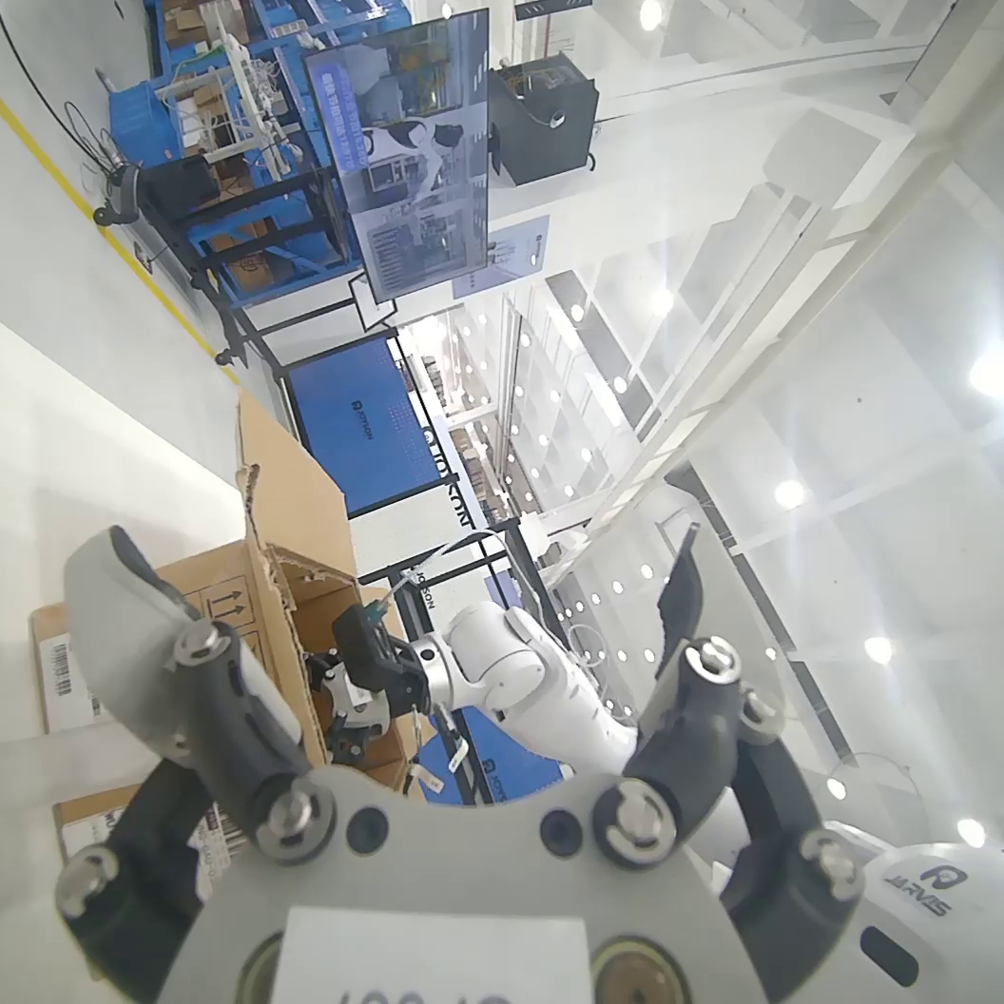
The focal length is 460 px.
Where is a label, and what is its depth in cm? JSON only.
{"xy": [69, 702], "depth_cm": 27.9}
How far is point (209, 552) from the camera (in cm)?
31.1
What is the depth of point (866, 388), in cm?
412.3
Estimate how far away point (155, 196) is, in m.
2.077
